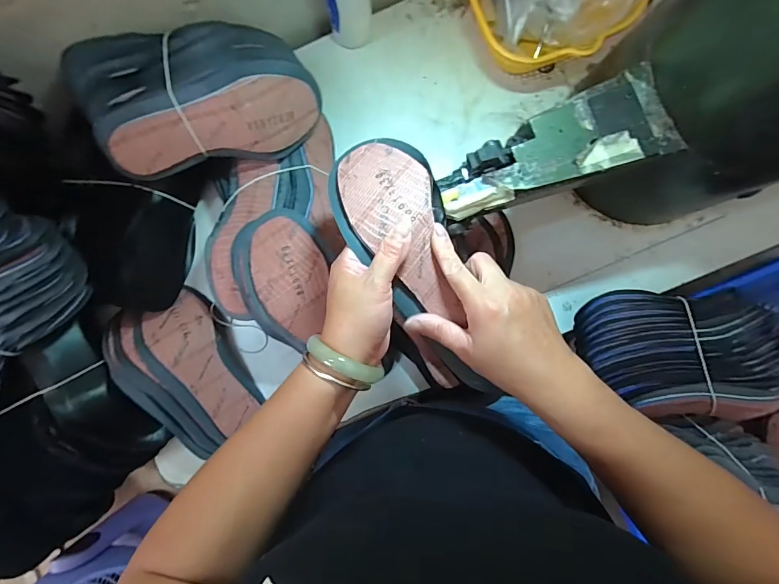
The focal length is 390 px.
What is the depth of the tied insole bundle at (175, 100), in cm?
44.6
